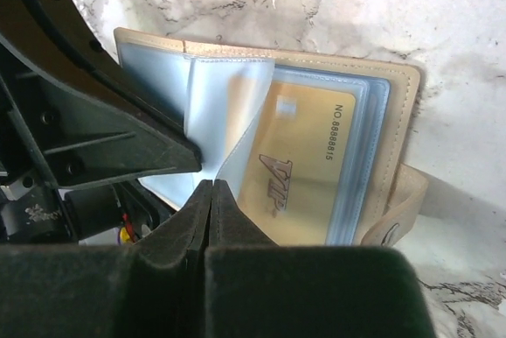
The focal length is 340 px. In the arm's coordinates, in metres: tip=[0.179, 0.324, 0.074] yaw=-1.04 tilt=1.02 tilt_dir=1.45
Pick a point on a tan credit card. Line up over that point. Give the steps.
Tan credit card: pixel (287, 197)
Going straight down, the gripper lands at: (299, 159)
Error right in the picture ≈ -0.007 m
Error up in the picture ≈ -0.025 m
Picture right, in the arm's axes = (cos(yaw), sin(yaw)) = (cos(-1.04), sin(-1.04)) = (0.506, -0.862)
Picture up, in the arm's axes = (-sin(yaw), cos(yaw)) = (0.862, 0.506)
Move = error right × picture right + error up × picture up = -0.007 × (0.506, -0.862) + (-0.025) × (0.862, 0.506) = (-0.025, -0.007) m
Target = tip + move = (0.179, 0.324) + (-0.025, -0.007) = (0.154, 0.317) m
Length of the move = √((-0.025)² + (-0.007)²) = 0.026 m
Lined up before the move (within 0.02 m)? 0.026 ≥ 0.02, so no
